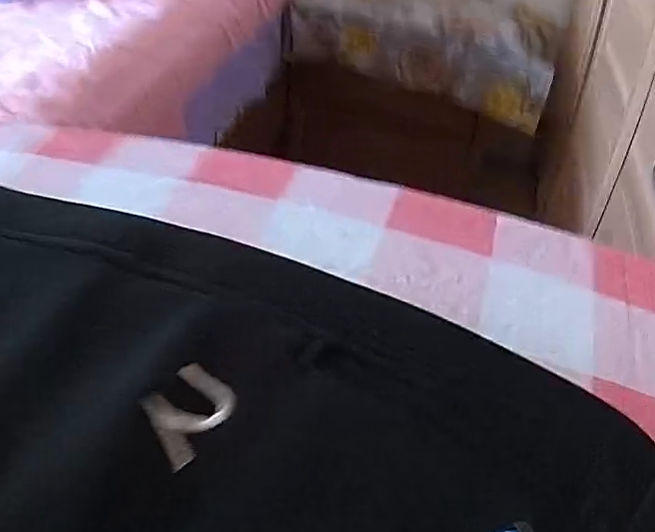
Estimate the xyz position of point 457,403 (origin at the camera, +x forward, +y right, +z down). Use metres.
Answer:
(0.223, 0.050, 0.050)

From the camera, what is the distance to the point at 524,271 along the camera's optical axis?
0.989 feet

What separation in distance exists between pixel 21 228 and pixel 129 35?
2.070 ft

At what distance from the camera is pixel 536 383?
232 millimetres

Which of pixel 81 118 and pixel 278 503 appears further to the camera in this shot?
pixel 81 118

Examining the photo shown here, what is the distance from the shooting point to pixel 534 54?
1195 mm

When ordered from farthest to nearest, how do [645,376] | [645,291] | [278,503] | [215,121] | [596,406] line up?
[215,121]
[645,291]
[645,376]
[596,406]
[278,503]

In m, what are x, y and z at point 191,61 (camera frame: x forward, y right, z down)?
(0.891, -0.197, -0.318)

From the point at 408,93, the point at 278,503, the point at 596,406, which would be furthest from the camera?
the point at 408,93

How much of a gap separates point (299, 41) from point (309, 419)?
1155 mm

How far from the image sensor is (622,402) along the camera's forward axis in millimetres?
248

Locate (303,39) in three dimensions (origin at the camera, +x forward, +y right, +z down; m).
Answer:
(1.234, -0.039, -0.478)

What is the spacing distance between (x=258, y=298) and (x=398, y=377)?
68mm

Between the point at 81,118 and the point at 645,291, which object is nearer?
the point at 645,291

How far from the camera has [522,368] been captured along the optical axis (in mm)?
237

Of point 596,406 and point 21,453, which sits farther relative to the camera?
point 596,406

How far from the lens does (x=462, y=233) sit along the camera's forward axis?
1.045 feet

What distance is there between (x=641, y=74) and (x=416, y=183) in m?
0.686

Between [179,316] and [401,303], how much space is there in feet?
0.306

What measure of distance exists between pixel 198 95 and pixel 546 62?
0.726 m

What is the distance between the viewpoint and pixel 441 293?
0.285 metres

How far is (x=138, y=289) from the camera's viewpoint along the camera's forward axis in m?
0.257

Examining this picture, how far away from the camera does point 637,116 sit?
30.01 inches
